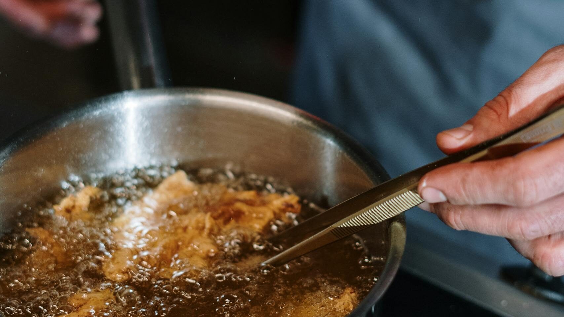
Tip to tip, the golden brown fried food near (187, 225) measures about 10.8 cm.
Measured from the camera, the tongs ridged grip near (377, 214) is 32.2 cm away.
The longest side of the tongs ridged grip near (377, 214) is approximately 4.0 cm.
